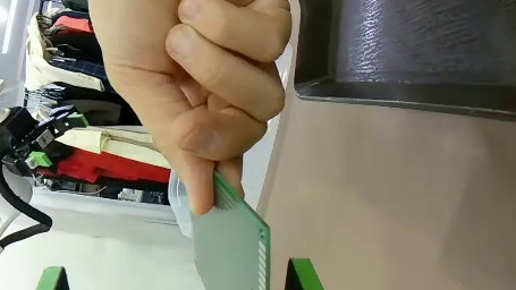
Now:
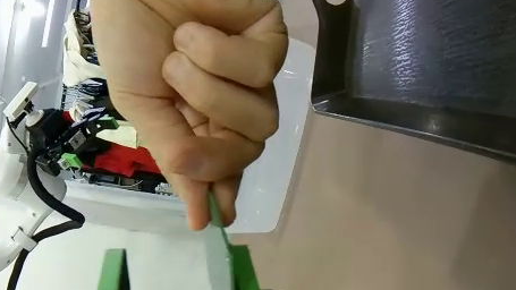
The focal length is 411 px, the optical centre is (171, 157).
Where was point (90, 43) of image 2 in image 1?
[53, 46]
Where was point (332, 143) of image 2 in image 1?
[309, 136]
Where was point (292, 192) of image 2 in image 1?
[266, 188]
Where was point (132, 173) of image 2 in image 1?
[95, 179]
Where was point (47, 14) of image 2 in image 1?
[7, 20]
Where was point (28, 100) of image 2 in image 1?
out of view
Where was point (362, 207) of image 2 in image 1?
[344, 199]
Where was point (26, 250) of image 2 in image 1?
out of view
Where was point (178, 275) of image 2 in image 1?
[144, 281]
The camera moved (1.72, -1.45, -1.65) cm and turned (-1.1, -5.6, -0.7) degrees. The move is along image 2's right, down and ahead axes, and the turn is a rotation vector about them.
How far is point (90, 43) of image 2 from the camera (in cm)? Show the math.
Match in image 1: (53, 46)
Lens distortion: too large to triangulate
Depth ≈ 175.9 cm
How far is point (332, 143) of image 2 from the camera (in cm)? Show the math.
Match in image 1: (309, 136)
Lens distortion: too large to triangulate
Depth ≈ 48.6 cm
